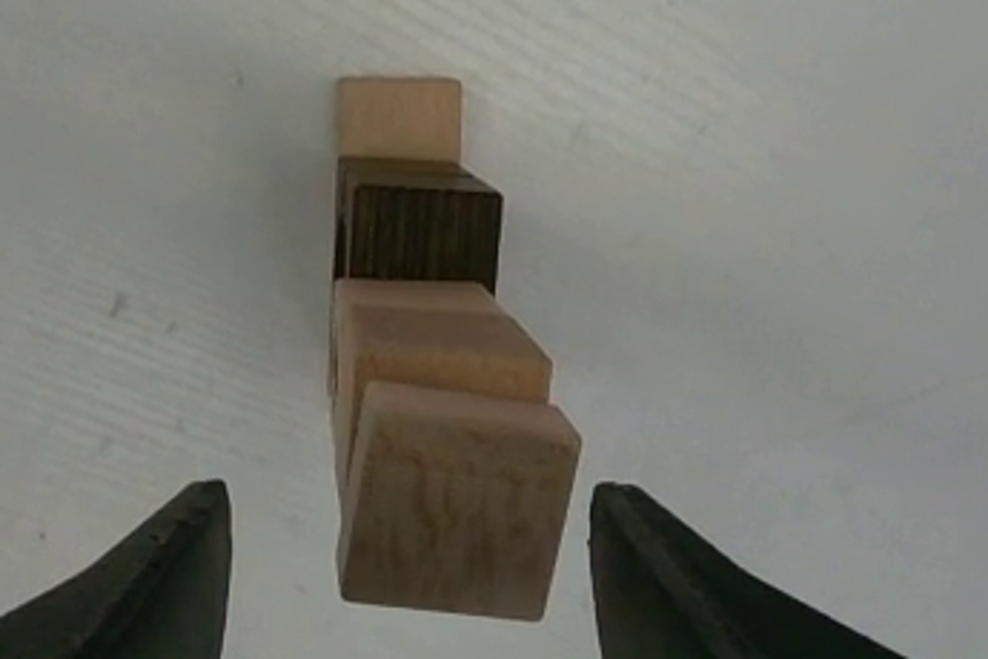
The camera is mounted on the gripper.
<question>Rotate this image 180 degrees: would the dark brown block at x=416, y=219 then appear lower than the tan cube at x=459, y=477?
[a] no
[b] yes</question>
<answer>b</answer>
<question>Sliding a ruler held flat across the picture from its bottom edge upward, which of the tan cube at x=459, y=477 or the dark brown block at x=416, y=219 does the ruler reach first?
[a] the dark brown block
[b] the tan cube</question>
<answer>b</answer>
